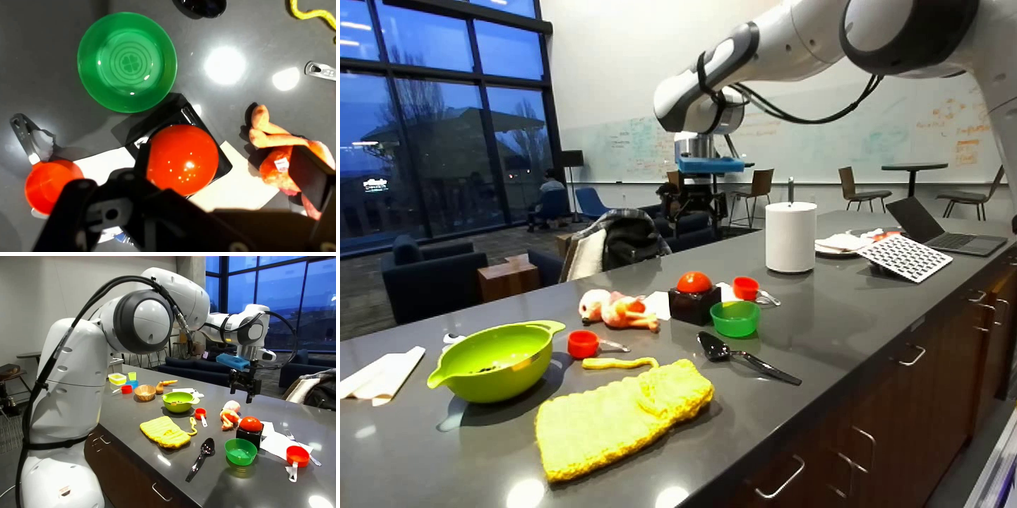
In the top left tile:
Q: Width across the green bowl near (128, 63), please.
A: 0.120 metres.
